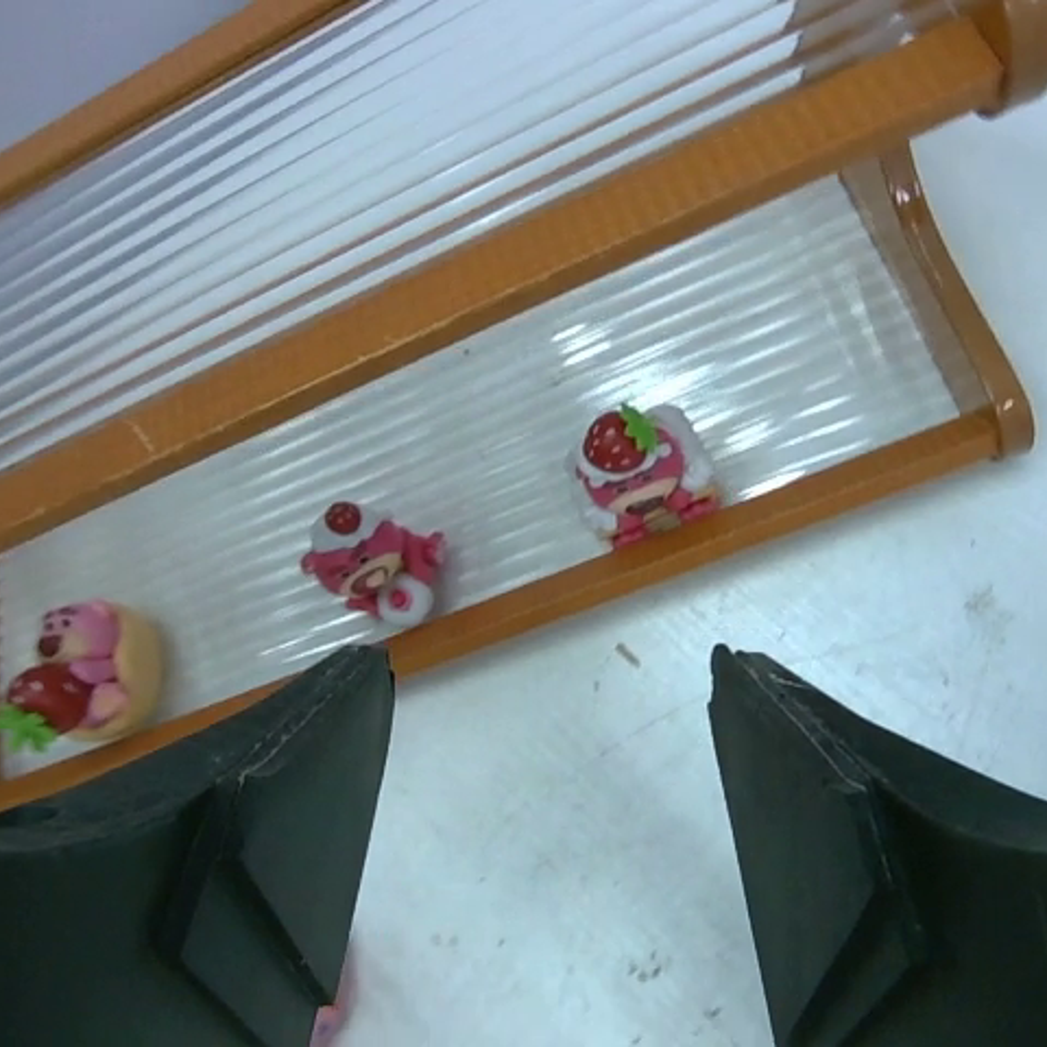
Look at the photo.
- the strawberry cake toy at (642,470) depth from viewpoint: 11.6 inches.
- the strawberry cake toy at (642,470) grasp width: 1.9 inches.
